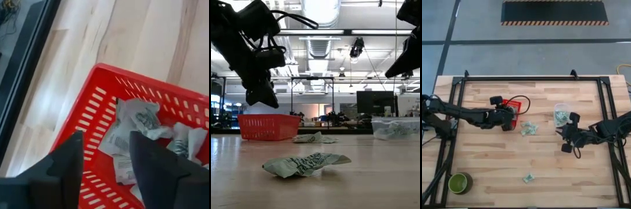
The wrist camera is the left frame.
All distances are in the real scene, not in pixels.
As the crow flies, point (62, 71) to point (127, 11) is 122 mm.
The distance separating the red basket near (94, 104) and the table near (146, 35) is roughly 106 mm.
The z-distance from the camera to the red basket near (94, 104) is 182 mm.
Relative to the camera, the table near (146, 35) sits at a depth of 220 mm.
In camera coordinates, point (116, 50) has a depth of 238 mm.
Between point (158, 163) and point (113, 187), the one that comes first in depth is point (158, 163).
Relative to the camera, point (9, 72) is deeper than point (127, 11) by 1752 mm.
